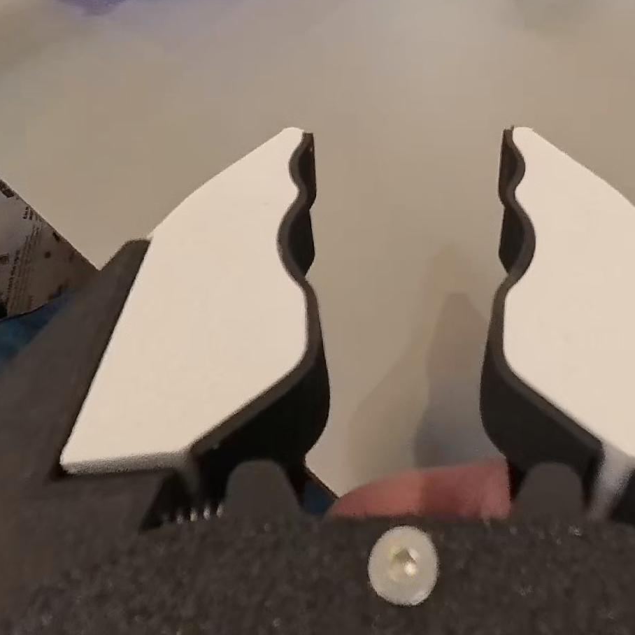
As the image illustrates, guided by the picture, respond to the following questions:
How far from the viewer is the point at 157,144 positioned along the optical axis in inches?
10.60

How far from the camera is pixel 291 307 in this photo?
3.28 inches

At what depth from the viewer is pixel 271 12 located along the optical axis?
0.312m

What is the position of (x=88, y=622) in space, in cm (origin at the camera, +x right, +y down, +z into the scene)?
(-1.7, 2.3, 5.7)

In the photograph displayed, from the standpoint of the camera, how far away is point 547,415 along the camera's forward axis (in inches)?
2.68

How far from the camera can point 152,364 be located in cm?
7.9

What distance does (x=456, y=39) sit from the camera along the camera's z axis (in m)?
0.245

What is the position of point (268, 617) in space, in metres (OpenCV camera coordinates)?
(-0.003, 0.023, 0.055)

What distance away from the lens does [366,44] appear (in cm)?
26.4

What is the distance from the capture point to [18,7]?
1.388 feet

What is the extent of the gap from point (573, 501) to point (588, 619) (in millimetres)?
12

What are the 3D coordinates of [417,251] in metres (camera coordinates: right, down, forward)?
(0.034, -0.024, 0.188)

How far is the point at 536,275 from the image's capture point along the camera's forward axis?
82 millimetres
